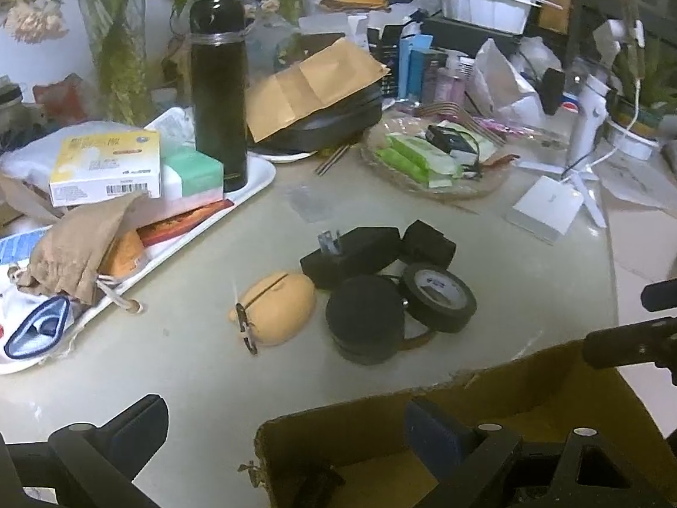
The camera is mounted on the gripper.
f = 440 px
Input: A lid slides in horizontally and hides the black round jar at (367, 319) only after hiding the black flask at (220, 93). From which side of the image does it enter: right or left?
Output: left
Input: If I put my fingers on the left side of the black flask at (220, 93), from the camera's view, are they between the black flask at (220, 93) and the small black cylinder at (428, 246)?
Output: no
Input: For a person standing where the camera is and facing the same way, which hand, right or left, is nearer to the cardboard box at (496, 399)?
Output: right
